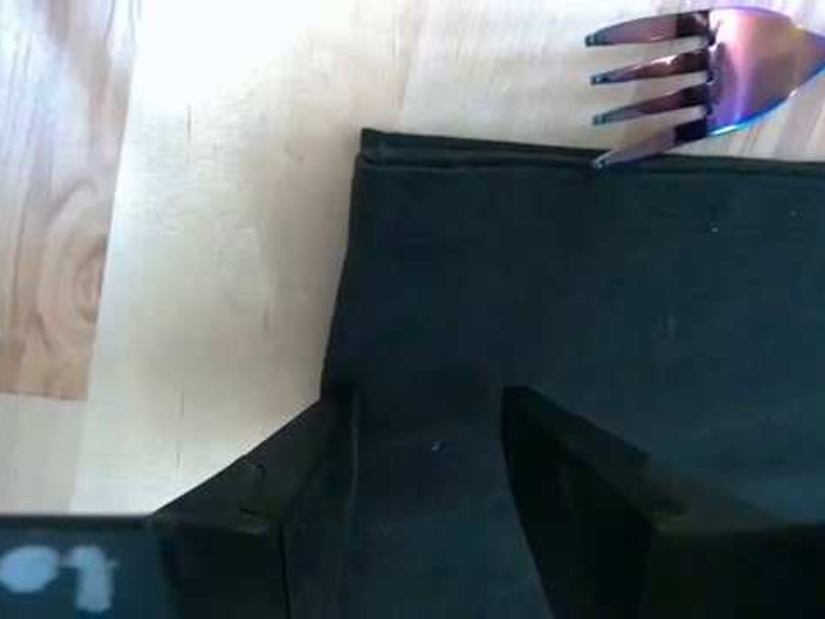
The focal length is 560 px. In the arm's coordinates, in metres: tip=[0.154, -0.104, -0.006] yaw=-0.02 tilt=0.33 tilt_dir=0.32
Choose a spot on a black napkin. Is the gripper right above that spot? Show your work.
Black napkin: pixel (688, 291)
Spot straight below the gripper: (427, 408)
Gap right in the image ≈ 0.058 m
Gap up in the image ≈ 0.021 m
Image right, in the arm's axes = (cos(yaw), sin(yaw)) = (cos(-0.02), sin(-0.02)) = (1.000, -0.020)
Image up, in the arm's axes = (-sin(yaw), cos(yaw)) = (0.020, 1.000)
Move = gap right · image right + gap up · image up = 0.058 · (1.000, -0.020) + 0.021 · (0.020, 1.000) = (0.058, 0.020) m
Goal = tip + move = (0.154, -0.104) + (0.058, 0.020) = (0.212, -0.084) m
Length of the move = √(0.058² + 0.020²) = 0.061 m
Lined up (within 0.02 m)? 0.061 ≥ 0.02, so no
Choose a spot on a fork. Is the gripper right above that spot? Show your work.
Fork: pixel (760, 57)
Spot straight below the gripper: (427, 408)
Gap right in the image ≈ 0.071 m
Gap up in the image ≈ 0.068 m
Image right, in the arm's axes = (cos(yaw), sin(yaw)) = (cos(-0.02), sin(-0.02)) = (1.000, -0.020)
Image up, in the arm's axes = (-sin(yaw), cos(yaw)) = (0.020, 1.000)
Move = gap right · image right + gap up · image up = 0.071 · (1.000, -0.020) + 0.068 · (0.020, 1.000) = (0.072, 0.067) m
Goal = tip + move = (0.154, -0.104) + (0.072, 0.067) = (0.226, -0.037) m
Length of the move = √(0.072² + 0.067²) = 0.098 m
Lined up (within 0.02 m)? 0.098 ≥ 0.02, so no
